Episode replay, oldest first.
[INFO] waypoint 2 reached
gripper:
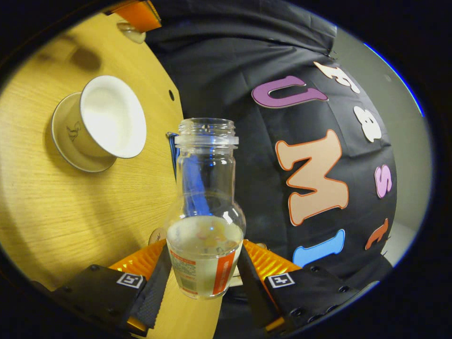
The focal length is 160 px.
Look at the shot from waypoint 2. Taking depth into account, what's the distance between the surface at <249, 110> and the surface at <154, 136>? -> 440 mm
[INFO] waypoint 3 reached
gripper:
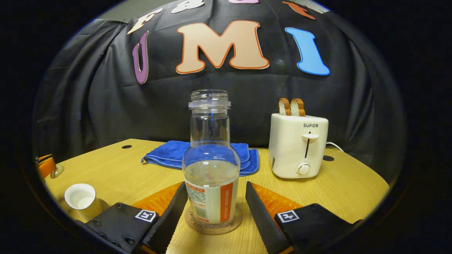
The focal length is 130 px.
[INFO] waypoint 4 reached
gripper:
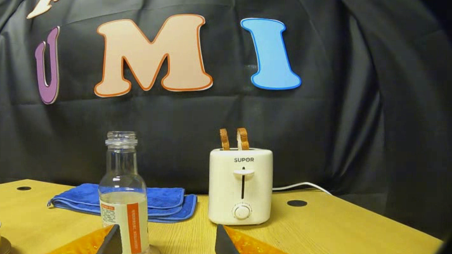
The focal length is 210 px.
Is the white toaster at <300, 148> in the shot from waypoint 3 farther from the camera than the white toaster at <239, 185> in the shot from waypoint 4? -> no
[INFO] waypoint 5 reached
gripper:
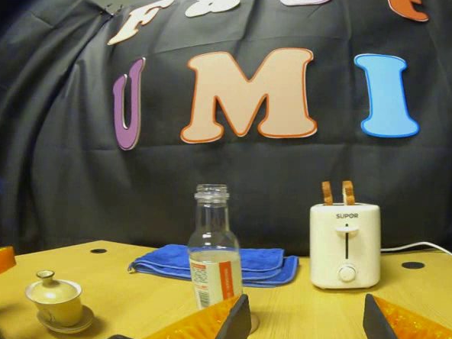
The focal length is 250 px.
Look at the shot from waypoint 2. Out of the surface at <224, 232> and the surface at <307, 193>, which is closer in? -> the surface at <224, 232>
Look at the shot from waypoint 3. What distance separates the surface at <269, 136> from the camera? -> 473 mm
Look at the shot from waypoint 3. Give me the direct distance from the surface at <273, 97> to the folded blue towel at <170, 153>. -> 428 mm
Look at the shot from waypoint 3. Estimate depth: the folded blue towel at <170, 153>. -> 380 mm
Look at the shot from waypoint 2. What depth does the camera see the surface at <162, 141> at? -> 362 mm
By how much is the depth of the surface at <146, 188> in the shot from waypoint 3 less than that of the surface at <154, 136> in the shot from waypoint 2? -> 113 mm
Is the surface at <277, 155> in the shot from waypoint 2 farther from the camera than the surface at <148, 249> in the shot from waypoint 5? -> no
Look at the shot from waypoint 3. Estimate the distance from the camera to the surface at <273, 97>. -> 433 mm
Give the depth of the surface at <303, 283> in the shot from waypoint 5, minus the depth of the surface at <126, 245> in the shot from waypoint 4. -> 213 mm
